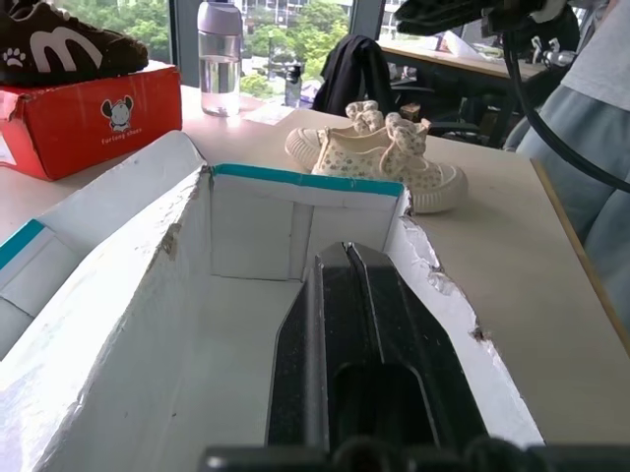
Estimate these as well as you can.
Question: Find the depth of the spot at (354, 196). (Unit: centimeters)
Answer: 21.2 cm

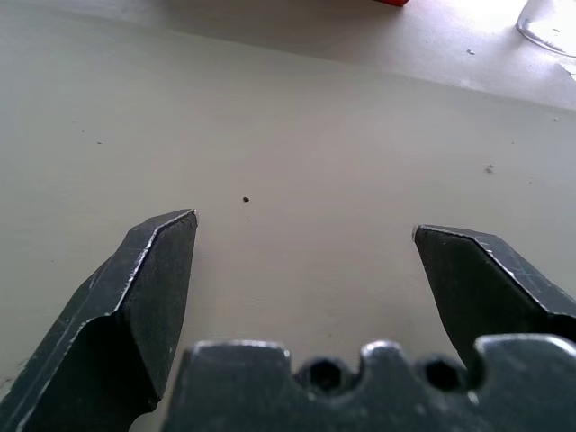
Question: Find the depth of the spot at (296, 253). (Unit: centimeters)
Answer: 11.3 cm

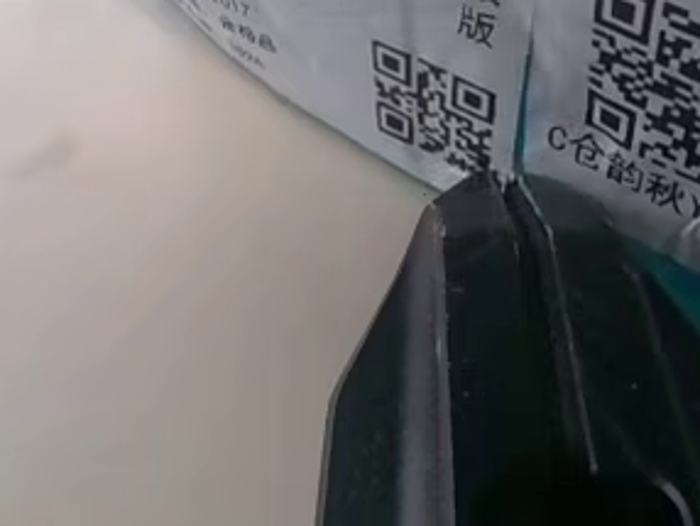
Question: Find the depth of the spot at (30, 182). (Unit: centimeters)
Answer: 12.0 cm

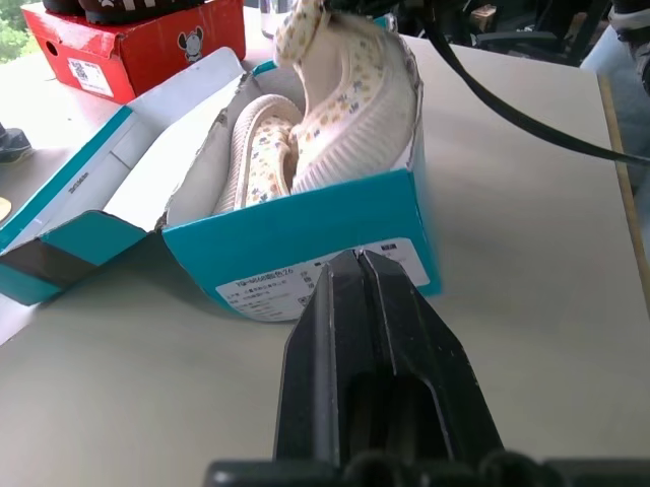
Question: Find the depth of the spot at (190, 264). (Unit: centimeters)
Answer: 22.4 cm

